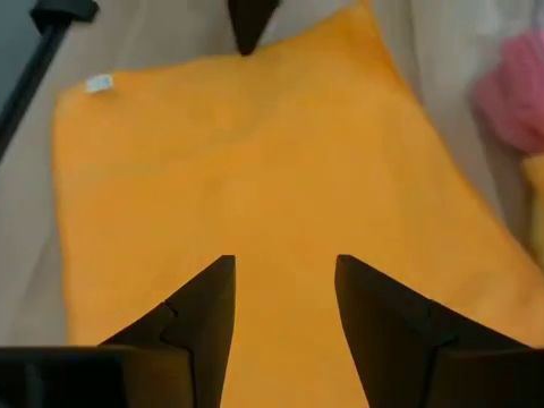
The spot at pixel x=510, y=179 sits 11.7 inches from the camera.
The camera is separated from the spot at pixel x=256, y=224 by 10.3 inches.
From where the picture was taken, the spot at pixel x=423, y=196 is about 11.2 inches away.
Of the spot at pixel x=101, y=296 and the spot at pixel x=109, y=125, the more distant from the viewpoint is the spot at pixel x=109, y=125.
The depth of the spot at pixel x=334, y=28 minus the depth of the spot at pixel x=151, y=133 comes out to 2.8 inches.
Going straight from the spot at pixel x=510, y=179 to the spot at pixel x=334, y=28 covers 8.2 inches.
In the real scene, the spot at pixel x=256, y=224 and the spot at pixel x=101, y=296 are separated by 4.4 inches, point to point.
